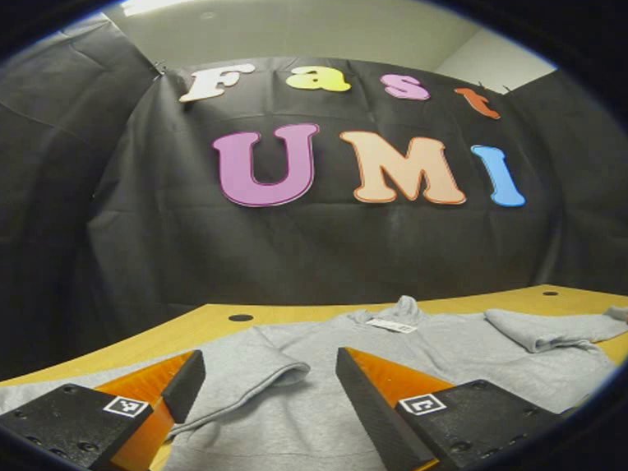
1. Along the viewing direction, how far away is the spot at pixel (x=146, y=422)? I need it in centimetres. Answer in JSON.
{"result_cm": 4.9}
2. I'm wondering how far the spot at pixel (x=125, y=104) is from the spot at pixel (x=145, y=187). I need it in centimetres. Answer in JSON.
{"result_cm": 40.4}
3. What's the distance from my viewpoint to the spot at pixel (x=450, y=209)? I need it in centimetres. Answer in JSON.
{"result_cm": 72.0}
4. Depth of the spot at pixel (x=125, y=104) from the viewer? I need it in centimetres. Answer in JSON.
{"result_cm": 64.6}
